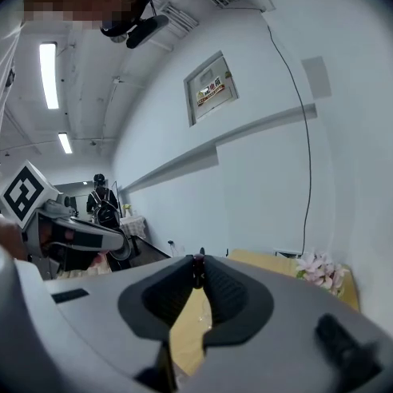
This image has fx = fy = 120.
Input: Checking: how far is the person located at (102, 203) from my camera right now?
[A] 1.4 m [B] 0.6 m
Output: [A]
Input: Which lies at a shorter distance from the camera: pixel (134, 264) or pixel (118, 119)?
[A] pixel (118, 119) [B] pixel (134, 264)
Output: [B]
Input: What's the distance to pixel (188, 165) from the camera position?
[A] 2.7 m [B] 0.6 m [C] 1.2 m [D] 0.3 m
Output: [C]
Input: Say how far the person located at (102, 203) is from pixel (134, 264).
[A] 1.3 m [B] 2.7 m
Output: [A]
Input: Which of pixel (224, 160) and pixel (158, 221) is the camera farther from?
[A] pixel (158, 221) [B] pixel (224, 160)
Output: [A]
Input: what depth is pixel (157, 174) at
[A] 1.8 m [B] 0.5 m [C] 1.2 m [D] 0.8 m
Output: [A]
